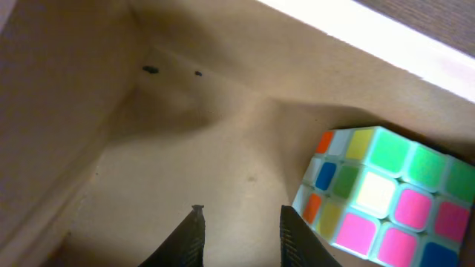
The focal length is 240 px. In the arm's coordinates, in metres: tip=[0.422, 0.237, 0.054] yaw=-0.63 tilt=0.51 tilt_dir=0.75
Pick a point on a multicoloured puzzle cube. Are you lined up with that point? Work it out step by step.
Multicoloured puzzle cube: at (383, 200)
Going straight down, the gripper lands at: (225, 193)
Offset right in the image ≈ 0.065 m
Offset up in the image ≈ 0.007 m (as if seen from straight overhead; perspective puts the point's pixel below the landing spot)
Image right, in the arm's axes = (cos(yaw), sin(yaw)) = (cos(-0.63), sin(-0.63)) = (0.808, -0.589)
Image up, in the arm's axes = (-sin(yaw), cos(yaw)) = (0.589, 0.808)
Move = offset right × image right + offset up × image up = 0.065 × (0.808, -0.589) + 0.007 × (0.589, 0.808) = (0.057, -0.033) m
Goal = tip + move = (0.422, 0.237) + (0.057, -0.033) = (0.479, 0.204) m
Length of the move = √(0.057² + (-0.033)²) = 0.066 m
Lined up (within 0.02 m)? 0.066 ≥ 0.02, so no
